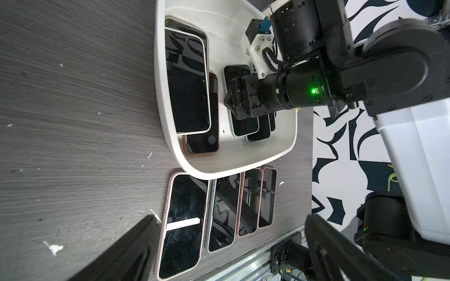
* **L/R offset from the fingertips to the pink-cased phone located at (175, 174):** 8.6 cm to the left.
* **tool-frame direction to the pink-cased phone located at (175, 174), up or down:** Down.
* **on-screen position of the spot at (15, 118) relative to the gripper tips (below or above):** Above.
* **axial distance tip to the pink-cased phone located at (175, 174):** 14.1 cm.
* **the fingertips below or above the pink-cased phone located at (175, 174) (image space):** Below.
